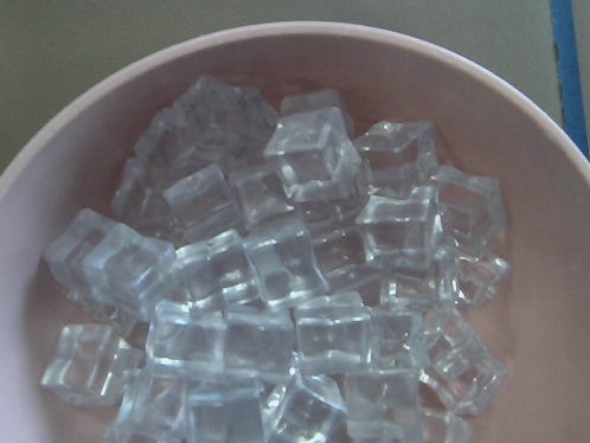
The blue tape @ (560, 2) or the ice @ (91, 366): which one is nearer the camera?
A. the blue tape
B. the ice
B

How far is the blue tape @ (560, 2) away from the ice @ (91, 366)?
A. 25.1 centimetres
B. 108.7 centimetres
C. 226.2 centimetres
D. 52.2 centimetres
A

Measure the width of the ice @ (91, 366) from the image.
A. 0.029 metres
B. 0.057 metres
A

